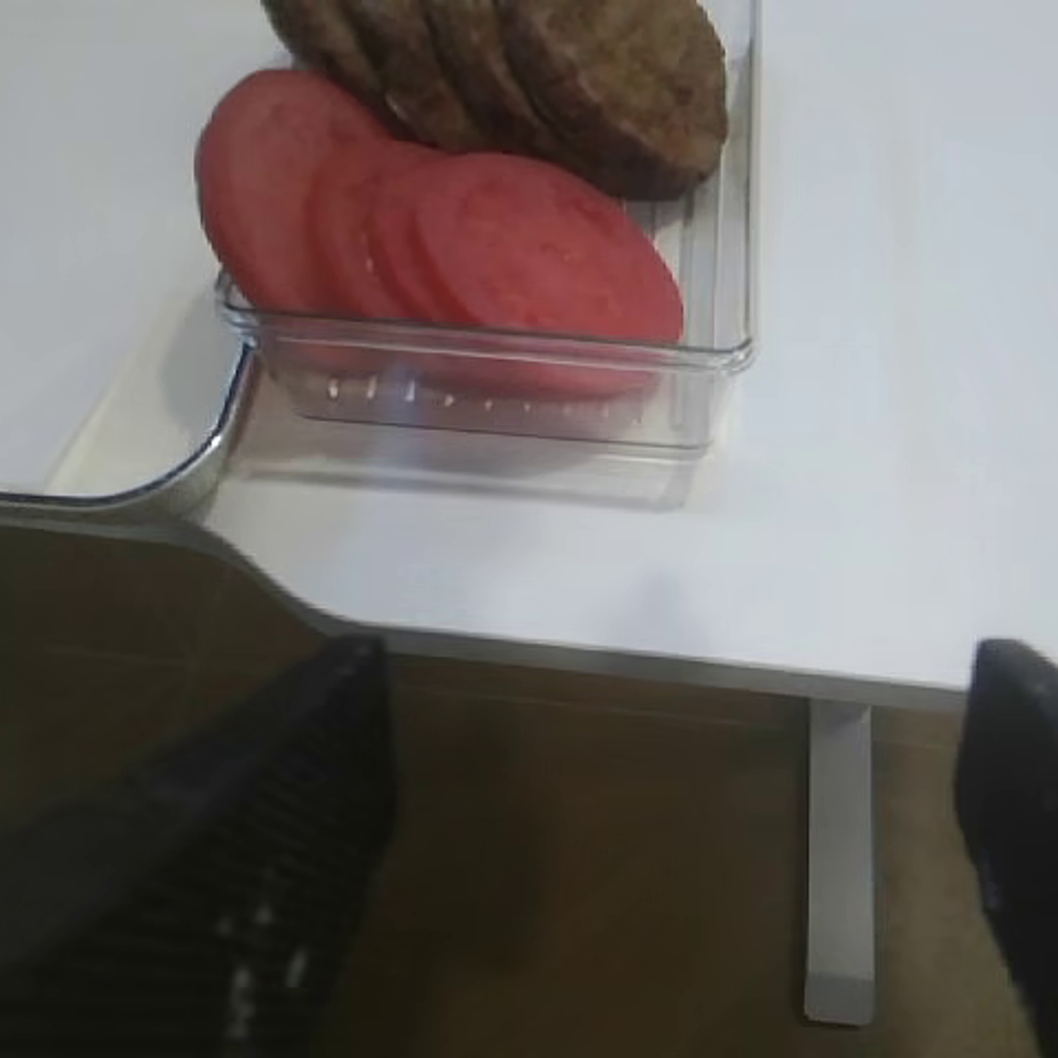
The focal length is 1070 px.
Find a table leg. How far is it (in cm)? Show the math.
Pixel: (838, 862)
Opposite edges: (807, 862), (873, 862)
Size in the image = 873 - 807 = 66 px
Real size ≈ 6.8 cm
Distance = focal length × real size / size in the image = 1070 × 6.8 / 66 = 110.2 cm
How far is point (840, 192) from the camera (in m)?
0.370
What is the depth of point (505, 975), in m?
1.029
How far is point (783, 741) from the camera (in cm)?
116.7
